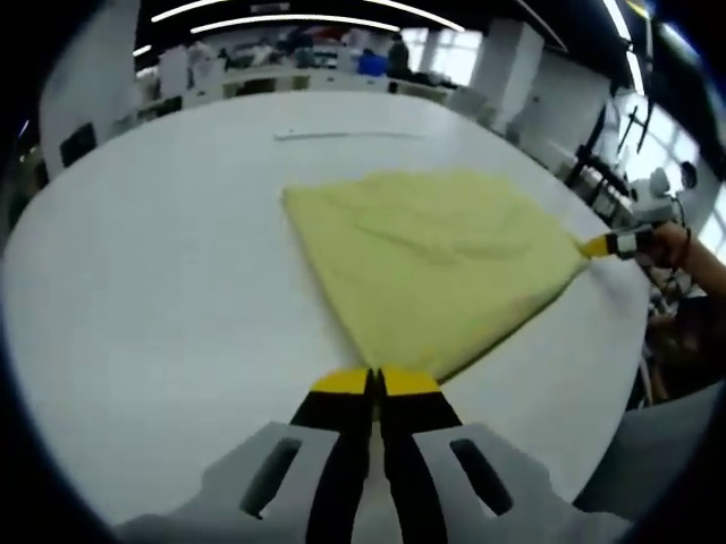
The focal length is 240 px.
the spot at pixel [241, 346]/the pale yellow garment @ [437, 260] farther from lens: the pale yellow garment @ [437, 260]
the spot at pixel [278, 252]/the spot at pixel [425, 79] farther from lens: the spot at pixel [425, 79]
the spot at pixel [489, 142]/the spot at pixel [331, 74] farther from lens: the spot at pixel [331, 74]
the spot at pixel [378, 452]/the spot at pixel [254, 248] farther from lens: the spot at pixel [254, 248]
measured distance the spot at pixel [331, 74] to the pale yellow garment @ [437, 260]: 91.7 in
